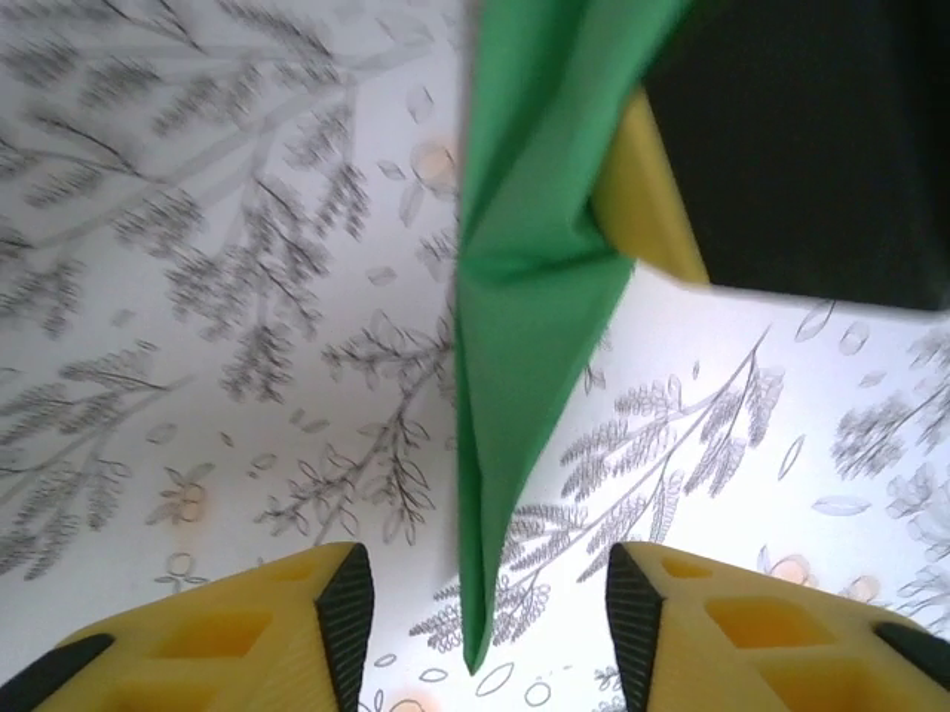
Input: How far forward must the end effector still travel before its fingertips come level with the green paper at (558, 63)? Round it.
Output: 3 inches
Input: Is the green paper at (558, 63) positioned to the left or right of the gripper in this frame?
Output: Right
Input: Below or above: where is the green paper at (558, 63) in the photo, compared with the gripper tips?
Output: Above
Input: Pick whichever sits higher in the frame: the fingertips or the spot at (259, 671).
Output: The fingertips
